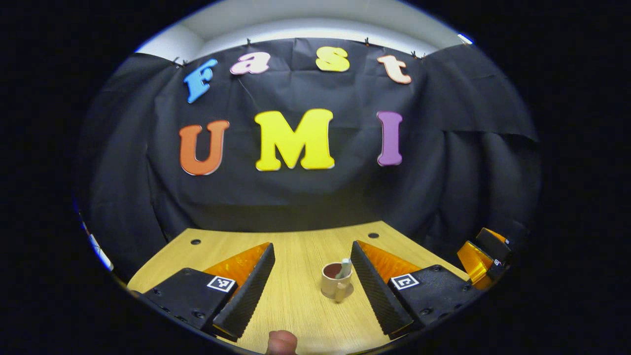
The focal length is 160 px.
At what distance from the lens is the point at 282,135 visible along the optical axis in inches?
18.70

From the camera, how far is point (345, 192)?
1.829ft

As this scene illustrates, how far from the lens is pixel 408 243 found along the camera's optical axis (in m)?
0.46

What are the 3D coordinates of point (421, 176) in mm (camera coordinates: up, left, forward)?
(21, -452, 556)

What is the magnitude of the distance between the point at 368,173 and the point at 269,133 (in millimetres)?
378

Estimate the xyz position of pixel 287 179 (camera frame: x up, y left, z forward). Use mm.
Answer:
(7, 88, 510)

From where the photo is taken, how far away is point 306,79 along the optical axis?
431 millimetres

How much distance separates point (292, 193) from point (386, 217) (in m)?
0.42

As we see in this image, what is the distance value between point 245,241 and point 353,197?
1.401ft

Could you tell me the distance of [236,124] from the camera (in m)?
0.46

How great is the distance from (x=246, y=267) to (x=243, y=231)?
20.19 inches

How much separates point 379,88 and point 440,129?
0.33 m

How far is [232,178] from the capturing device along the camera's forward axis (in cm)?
48.1

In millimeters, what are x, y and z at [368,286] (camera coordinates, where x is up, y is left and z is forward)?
(-81, -37, 80)

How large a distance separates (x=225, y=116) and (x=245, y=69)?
0.23m

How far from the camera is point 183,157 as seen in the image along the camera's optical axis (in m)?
0.44

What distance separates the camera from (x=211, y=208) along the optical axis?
48.8 centimetres

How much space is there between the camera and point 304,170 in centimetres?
51.1
